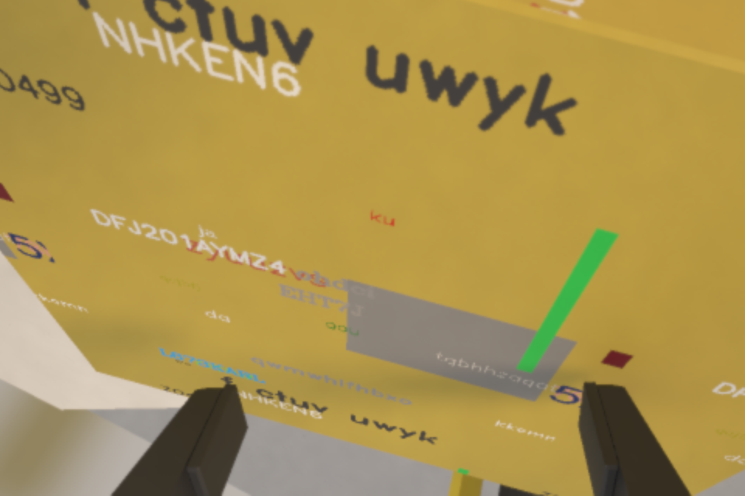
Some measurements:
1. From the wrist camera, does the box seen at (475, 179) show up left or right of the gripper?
right
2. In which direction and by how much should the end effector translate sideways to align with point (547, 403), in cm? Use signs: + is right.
+2.9
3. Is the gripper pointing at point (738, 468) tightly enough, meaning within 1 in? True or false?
False.
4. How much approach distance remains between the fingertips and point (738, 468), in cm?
0.7
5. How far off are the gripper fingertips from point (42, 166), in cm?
7.8
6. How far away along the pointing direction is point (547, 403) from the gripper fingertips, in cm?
1.1
